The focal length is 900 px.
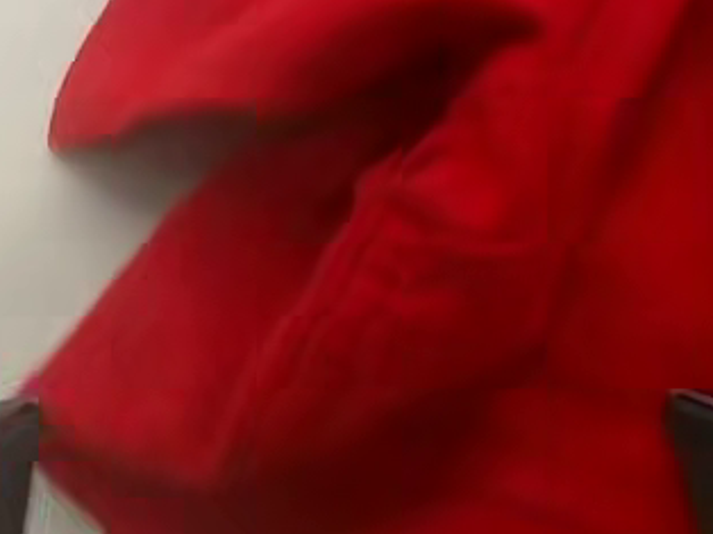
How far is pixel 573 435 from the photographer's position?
0.324ft

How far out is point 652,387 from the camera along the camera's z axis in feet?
0.322

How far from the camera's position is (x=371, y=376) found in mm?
88

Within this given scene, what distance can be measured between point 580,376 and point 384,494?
0.025m

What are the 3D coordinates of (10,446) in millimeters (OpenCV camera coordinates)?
(-33, 17, 80)

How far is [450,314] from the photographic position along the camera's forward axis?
90mm

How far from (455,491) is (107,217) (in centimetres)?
7.1

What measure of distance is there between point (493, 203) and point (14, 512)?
5.5 centimetres

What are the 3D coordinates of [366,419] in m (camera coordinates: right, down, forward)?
(0.001, 0.015, 0.090)

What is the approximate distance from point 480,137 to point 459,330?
0.019m

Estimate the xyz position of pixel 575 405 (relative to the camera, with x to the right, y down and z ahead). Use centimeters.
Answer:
(2.4, 1.5, 9.9)

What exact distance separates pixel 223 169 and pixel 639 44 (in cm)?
4.9

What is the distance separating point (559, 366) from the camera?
0.100 m

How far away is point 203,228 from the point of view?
10.8 cm

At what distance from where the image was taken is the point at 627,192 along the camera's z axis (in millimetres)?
103

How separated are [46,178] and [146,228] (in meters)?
0.022

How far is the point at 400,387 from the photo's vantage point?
9.0 centimetres

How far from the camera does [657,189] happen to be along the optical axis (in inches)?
4.01
